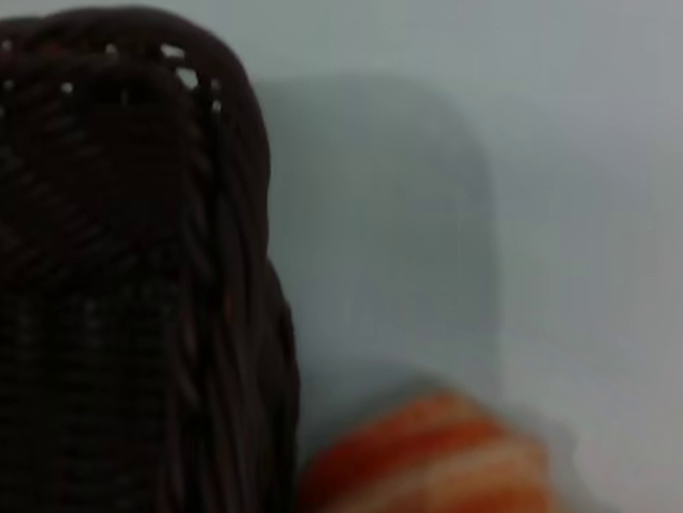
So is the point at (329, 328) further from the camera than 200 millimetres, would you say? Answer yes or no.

yes

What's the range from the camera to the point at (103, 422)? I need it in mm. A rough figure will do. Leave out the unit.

298

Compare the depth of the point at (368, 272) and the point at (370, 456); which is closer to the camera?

point at (370, 456)

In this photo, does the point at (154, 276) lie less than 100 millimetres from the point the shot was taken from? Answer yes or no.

no

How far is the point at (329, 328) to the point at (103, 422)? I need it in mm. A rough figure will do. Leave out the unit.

65

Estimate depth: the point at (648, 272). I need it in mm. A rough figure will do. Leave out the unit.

275

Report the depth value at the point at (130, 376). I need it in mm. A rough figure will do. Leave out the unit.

301

